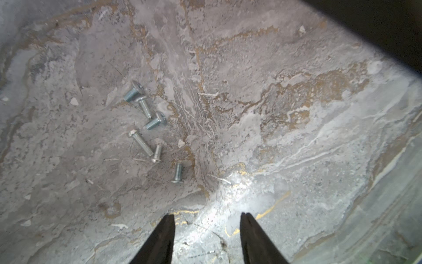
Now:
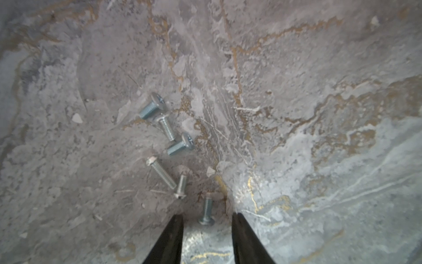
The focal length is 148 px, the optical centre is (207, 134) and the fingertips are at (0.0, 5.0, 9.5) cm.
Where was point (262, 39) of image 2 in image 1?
[218, 41]
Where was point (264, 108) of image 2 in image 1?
[222, 93]
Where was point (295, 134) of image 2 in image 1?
[247, 114]
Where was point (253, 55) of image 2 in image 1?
[211, 53]
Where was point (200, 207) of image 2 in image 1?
[173, 172]
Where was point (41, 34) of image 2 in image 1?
[47, 37]
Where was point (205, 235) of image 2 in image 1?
[178, 196]
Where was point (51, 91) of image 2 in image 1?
[54, 80]
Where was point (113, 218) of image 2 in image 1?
[103, 182]
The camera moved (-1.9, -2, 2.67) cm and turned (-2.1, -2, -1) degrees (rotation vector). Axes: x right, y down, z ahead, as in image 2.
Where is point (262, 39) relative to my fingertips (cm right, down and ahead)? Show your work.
Same point in image 1: (218, 41)
Lens distortion: small
Corrected for the turn = (218, 41) rotated by (2.1, 2, 1) degrees = (225, 33)
Disparity in x = 225 - 262 = -37 px
Pixels from centre = 225 - 207 = 18 px
Depth = (focal length * move right - pixels from centre * move ahead) / disparity = (148 * (-1.9) - 18 * 2.67) / (-37) = (-281.2 - 48.06) / (-37) = -329.26 / (-37) = 8.9 cm
Right of the camera ~ 3.3 cm
Down from the camera ~ -5.4 cm
From the fingertips = (right, down, depth) - fingertips = (3.3, -5.4, 8.9) - (0.0, 5.0, 9.5) = (3.3, -10.4, -0.6) cm
Would the fingertips close on that exact spot? no
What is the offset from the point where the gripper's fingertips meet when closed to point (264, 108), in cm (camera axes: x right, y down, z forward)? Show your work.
Same point in image 1: (222, 93)
Lens distortion: small
Corrected for the turn = (222, 93) rotated by (2.1, 2, 1) degrees = (228, 87)
Disparity in x = 228 - 264 = -36 px
Pixels from centre = 228 - 207 = 21 px
Depth = (focal length * move right - pixels from centre * move ahead) / disparity = (148 * (-1.9) - 21 * 2.67) / (-36) = (-281.2 - 56.07) / (-36) = -337.27 / (-36) = 9.4 cm
Right of the camera = (x - centre x) * depth / focal length = (264 - 207) * 9.4 / 148 = 3.6 cm
Down from the camera = (y - centre y) * depth / focal length = (108 - 134) * 9.4 / 148 = -1.7 cm
From the fingertips = (right, down, depth) - fingertips = (3.6, -1.7, 9.4) - (0.0, 5.0, 9.5) = (3.6, -6.7, -0.1) cm
Would the fingertips close on that exact spot? no
